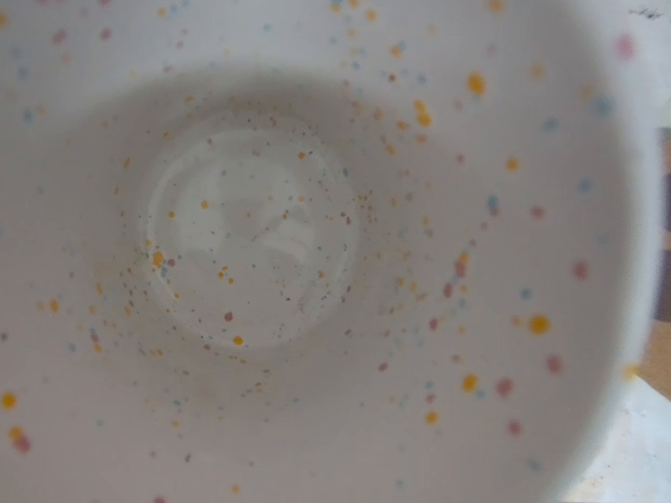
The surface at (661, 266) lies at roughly 206 mm from the camera.
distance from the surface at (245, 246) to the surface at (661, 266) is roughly 194 mm
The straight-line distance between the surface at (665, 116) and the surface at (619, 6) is 52 mm.
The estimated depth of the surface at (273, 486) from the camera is 70 mm.
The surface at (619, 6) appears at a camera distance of 205 mm.
